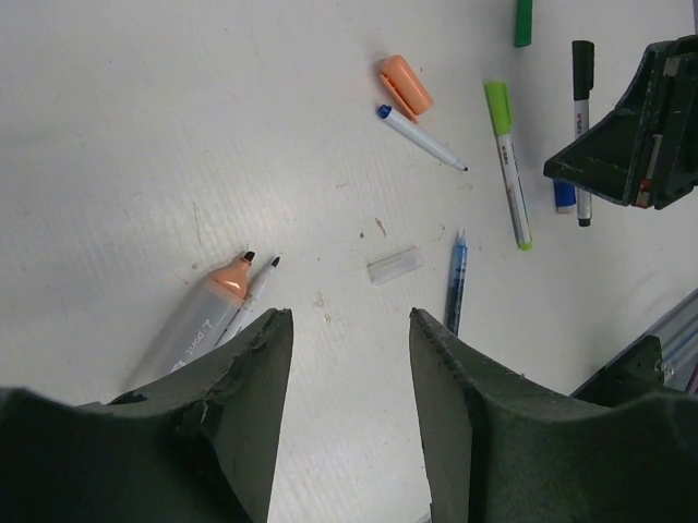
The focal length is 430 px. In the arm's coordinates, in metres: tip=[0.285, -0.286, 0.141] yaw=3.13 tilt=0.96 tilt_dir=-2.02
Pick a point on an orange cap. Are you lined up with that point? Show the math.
Orange cap: pixel (398, 76)
Going straight down, the gripper lands at: (249, 290)
Error right in the image ~ 0.092 m
Error up in the image ~ 0.136 m
Image right, in the arm's axes = (cos(yaw), sin(yaw)) = (cos(3.13), sin(3.13)) = (-1.000, 0.012)
Image up, in the arm's axes = (-sin(yaw), cos(yaw)) = (-0.012, -1.000)
Move = error right * image right + error up * image up = 0.092 * (-1.000, 0.012) + 0.136 * (-0.012, -1.000) = (-0.094, -0.135) m
Goal = tip + move = (0.285, -0.286) + (-0.094, -0.135) = (0.191, -0.421) m
Length of the move = sqrt((-0.094)**2 + (-0.135)**2) = 0.165 m
Lined up (within 0.02 m)? 0.165 >= 0.02, so no
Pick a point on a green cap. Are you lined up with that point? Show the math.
Green cap: pixel (495, 89)
Going straight down, the gripper lands at: (249, 290)
Error right in the image ~ 0.192 m
Error up in the image ~ 0.149 m
Image right, in the arm's axes = (cos(yaw), sin(yaw)) = (cos(3.13), sin(3.13)) = (-1.000, 0.012)
Image up, in the arm's axes = (-sin(yaw), cos(yaw)) = (-0.012, -1.000)
Move = error right * image right + error up * image up = 0.192 * (-1.000, 0.012) + 0.149 * (-0.012, -1.000) = (-0.194, -0.147) m
Goal = tip + move = (0.285, -0.286) + (-0.194, -0.147) = (0.091, -0.433) m
Length of the move = sqrt((-0.194)**2 + (-0.147)**2) = 0.243 m
Lined up (within 0.02 m)? 0.243 >= 0.02, so no
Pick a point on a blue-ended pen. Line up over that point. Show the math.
Blue-ended pen: pixel (459, 258)
Going straight down, the gripper lands at: (249, 290)
Error right in the image ~ 0.165 m
Error up in the image ~ 0.018 m
Image right, in the arm's axes = (cos(yaw), sin(yaw)) = (cos(3.13), sin(3.13)) = (-1.000, 0.012)
Image up, in the arm's axes = (-sin(yaw), cos(yaw)) = (-0.012, -1.000)
Move = error right * image right + error up * image up = 0.165 * (-1.000, 0.012) + 0.018 * (-0.012, -1.000) = (-0.165, -0.016) m
Goal = tip + move = (0.285, -0.286) + (-0.165, -0.016) = (0.120, -0.302) m
Length of the move = sqrt((-0.165)**2 + (-0.016)**2) = 0.166 m
Lined up already (within 0.02 m)? 0.166 >= 0.02, so no
